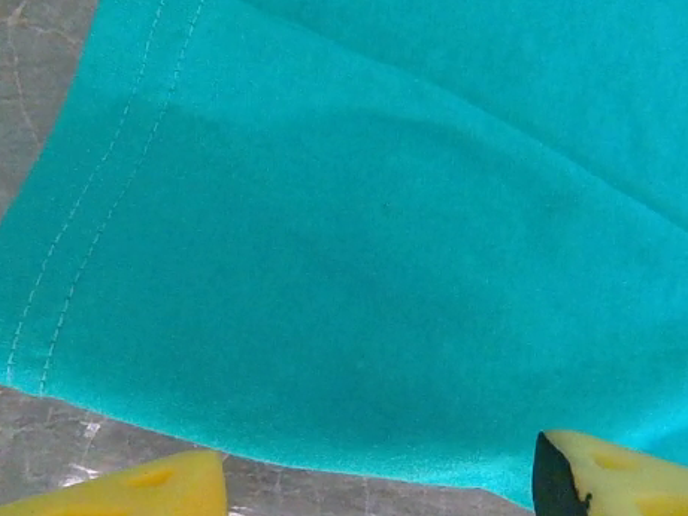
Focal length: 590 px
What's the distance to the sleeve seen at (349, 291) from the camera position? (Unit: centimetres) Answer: I'd say 13.3 centimetres.
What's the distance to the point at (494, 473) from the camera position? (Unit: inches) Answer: That's 5.4 inches.
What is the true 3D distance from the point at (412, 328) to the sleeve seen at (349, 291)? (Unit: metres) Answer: Approximately 0.017 metres.
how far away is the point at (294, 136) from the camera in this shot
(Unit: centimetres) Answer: Close to 13.0 centimetres.
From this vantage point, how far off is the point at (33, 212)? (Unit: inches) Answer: Estimated at 4.7 inches.
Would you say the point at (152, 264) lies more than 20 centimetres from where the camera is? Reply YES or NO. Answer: NO
